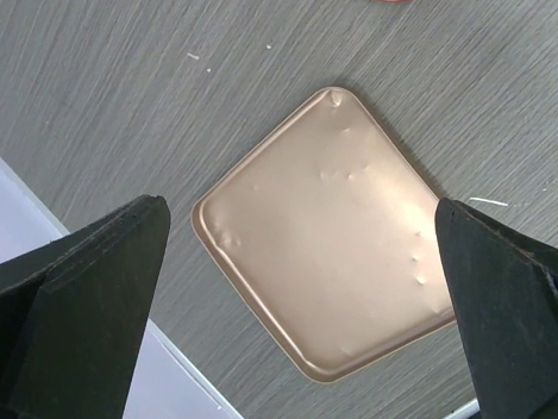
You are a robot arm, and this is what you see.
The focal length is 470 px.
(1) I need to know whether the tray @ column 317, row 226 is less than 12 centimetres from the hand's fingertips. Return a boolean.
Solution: False
